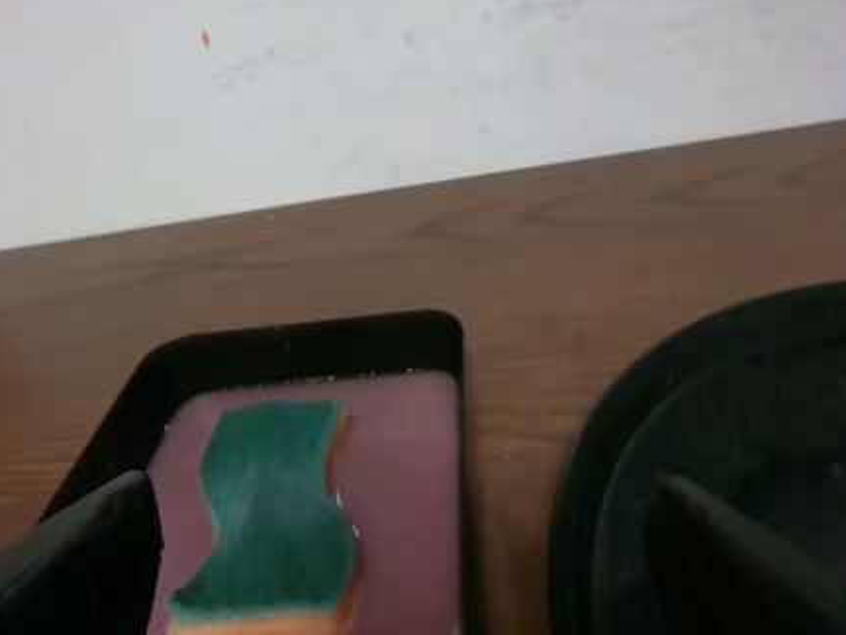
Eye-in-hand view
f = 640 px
Q1. Operator question: is the green sponge to the gripper's left in this view?
A. Yes
B. No
A1. A

Q2. Along the approach axis only, how far from the fingertips to the green sponge?
A. 0.05 m
B. 0.10 m
C. 0.15 m
D. 0.07 m
A2. B

